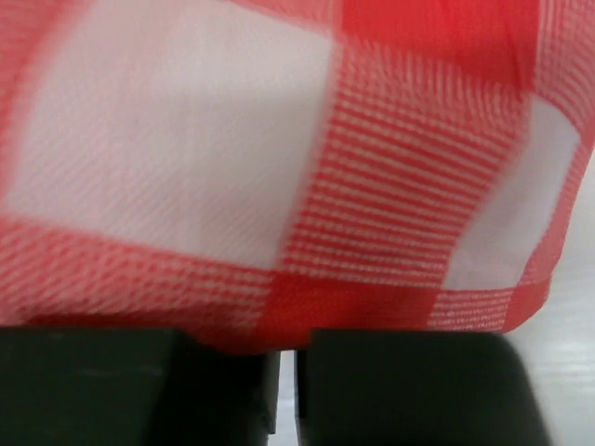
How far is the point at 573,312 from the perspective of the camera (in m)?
0.14

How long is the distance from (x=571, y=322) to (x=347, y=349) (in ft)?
0.47

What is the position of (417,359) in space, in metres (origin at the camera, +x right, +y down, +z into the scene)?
(0.010, 0.012, 0.032)

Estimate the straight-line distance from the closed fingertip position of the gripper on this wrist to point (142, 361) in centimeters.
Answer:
11.2

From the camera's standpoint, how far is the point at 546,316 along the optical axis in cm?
14.0

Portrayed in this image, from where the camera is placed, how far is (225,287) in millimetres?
68

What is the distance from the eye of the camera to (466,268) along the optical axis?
0.09 meters

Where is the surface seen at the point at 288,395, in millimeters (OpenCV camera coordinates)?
(-8, 78, 162)

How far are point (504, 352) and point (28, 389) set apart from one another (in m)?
0.04

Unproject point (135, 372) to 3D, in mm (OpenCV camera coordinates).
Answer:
(-17, 15, 37)

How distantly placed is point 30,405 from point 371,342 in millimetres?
30

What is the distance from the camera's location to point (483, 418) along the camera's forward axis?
2.9 centimetres

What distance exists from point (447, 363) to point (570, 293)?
14.2 cm

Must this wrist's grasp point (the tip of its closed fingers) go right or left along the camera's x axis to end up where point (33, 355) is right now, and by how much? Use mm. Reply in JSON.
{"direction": "left", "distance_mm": 19}

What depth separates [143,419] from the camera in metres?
0.04

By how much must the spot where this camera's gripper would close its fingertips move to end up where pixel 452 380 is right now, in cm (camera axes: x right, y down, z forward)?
(1.8, -0.5, -11.8)

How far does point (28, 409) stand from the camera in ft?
0.10

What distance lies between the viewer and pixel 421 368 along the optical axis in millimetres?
32

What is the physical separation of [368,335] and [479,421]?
11mm

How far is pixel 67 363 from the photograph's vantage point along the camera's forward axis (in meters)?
0.03
